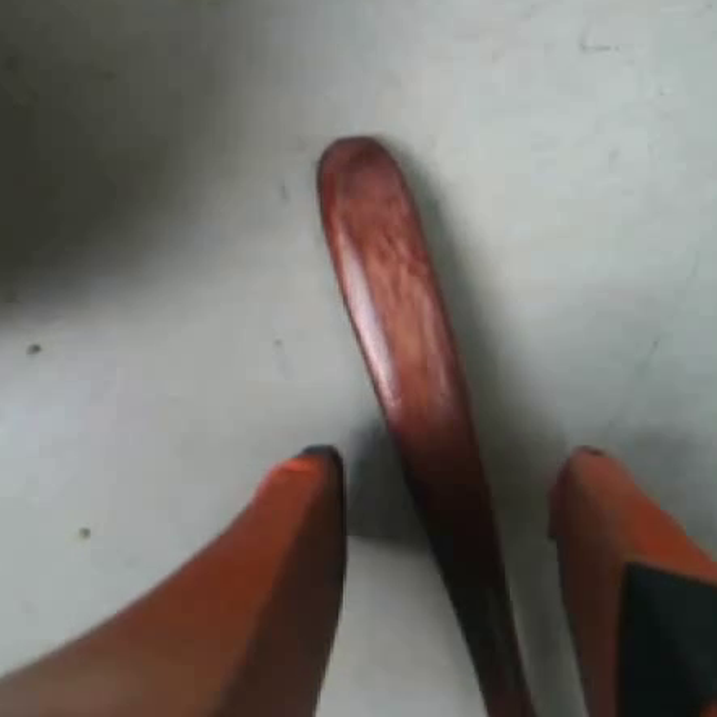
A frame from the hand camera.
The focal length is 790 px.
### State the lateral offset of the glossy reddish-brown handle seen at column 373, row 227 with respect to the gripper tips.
Should be 1.3 cm left.

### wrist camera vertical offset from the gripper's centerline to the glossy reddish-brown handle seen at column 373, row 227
The glossy reddish-brown handle seen at column 373, row 227 is 4.0 cm up.

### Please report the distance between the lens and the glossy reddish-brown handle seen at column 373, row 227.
That's 11.5 cm.

